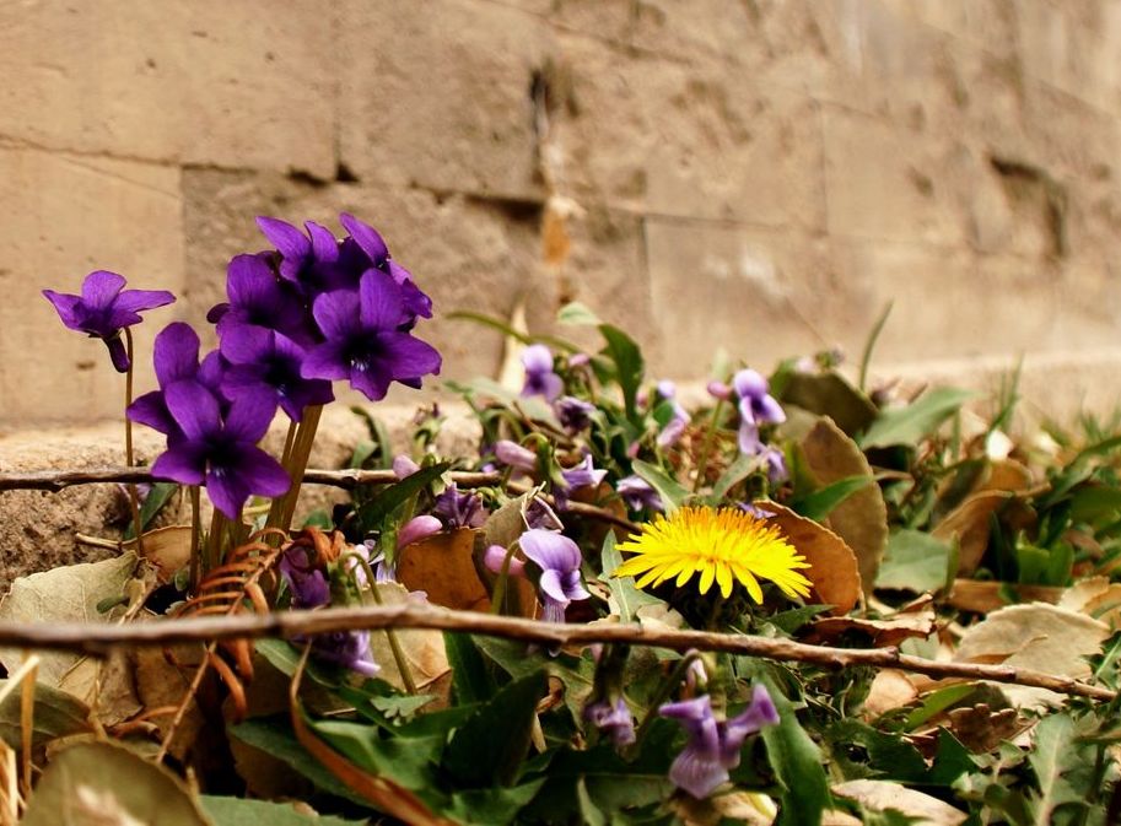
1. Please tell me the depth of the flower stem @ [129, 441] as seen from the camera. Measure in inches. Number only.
12
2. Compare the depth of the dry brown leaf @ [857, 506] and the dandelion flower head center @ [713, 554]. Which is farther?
dry brown leaf
